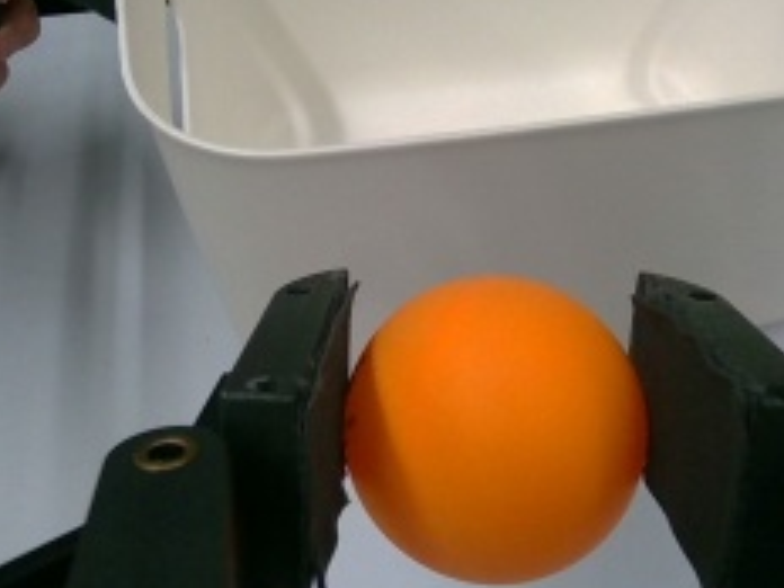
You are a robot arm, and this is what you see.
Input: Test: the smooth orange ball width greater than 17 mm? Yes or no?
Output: yes
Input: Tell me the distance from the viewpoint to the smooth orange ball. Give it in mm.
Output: 82
